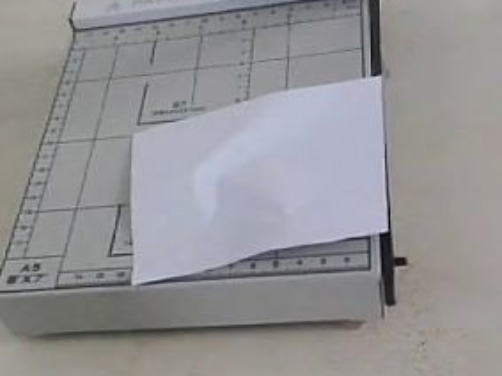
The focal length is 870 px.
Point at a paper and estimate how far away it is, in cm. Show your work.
Pixel: (281, 171)
Endpoints: (132, 205), (383, 150)
Apparent size = sqrt((383 - 132)**2 + (205 - 150)**2) = 257 px
Physical size ~ 12.0 cm
Depth = focal length * physical size / apparent size = 870 * 12.0 / 257 = 40.6 cm
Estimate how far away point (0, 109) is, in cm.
55.7
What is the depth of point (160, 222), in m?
0.405
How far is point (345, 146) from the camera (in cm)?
40.6
